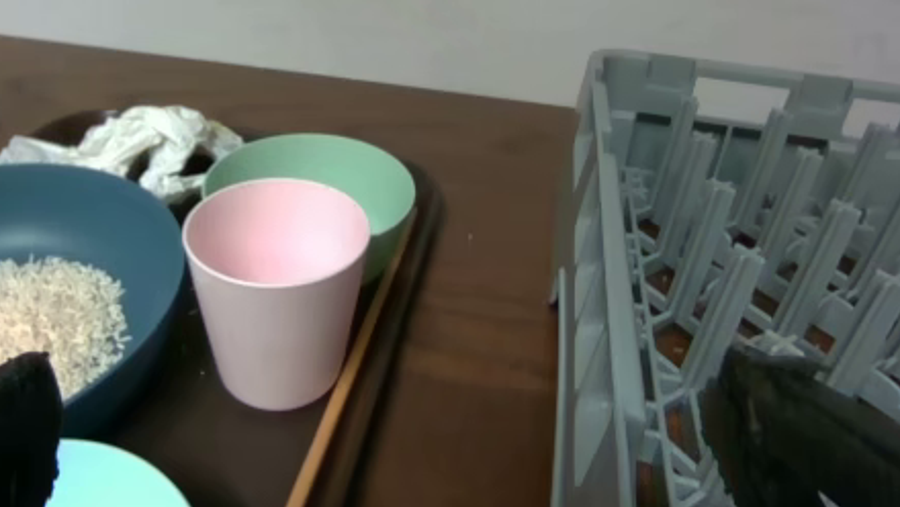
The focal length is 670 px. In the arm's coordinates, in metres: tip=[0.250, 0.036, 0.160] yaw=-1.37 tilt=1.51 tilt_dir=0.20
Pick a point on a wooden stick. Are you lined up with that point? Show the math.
Wooden stick: pixel (303, 485)
Where the gripper would land if it went straight down: below the image
Offset right in the image ≈ -0.024 m
Offset up in the image ≈ 0.102 m
Image right, in the arm's axes = (cos(yaw), sin(yaw)) = (cos(-1.37), sin(-1.37)) = (0.199, -0.980)
Image up, in the arm's axes = (-sin(yaw), cos(yaw)) = (0.980, 0.199)
Move = offset right × image right + offset up × image up = -0.024 × (0.199, -0.980) + 0.102 × (0.980, 0.199) = (0.095, 0.044) m
New position = tip + move = (0.250, 0.036) + (0.095, 0.044) = (0.345, 0.080) m
Length of the move = √(0.095² + 0.044²) = 0.105 m
Lined up (within 0.02 m)? 0.105 ≥ 0.02, so no
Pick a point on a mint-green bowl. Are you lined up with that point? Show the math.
Mint-green bowl: pixel (334, 160)
Where the gripper would land if it went straight down: below the image
Offset right in the image ≈ -0.023 m
Offset up in the image ≈ 0.309 m
Image right, in the arm's axes = (cos(yaw), sin(yaw)) = (cos(-1.37), sin(-1.37)) = (0.199, -0.980)
Image up, in the arm's axes = (-sin(yaw), cos(yaw)) = (0.980, 0.199)
Move = offset right × image right + offset up × image up = -0.023 × (0.199, -0.980) + 0.309 × (0.980, 0.199) = (0.298, 0.084) m
New position = tip + move = (0.250, 0.036) + (0.298, 0.084) = (0.548, 0.120) m
Length of the move = √(0.298² + 0.084²) = 0.310 m
Lined up (within 0.02 m)? 0.310 ≥ 0.02, so no
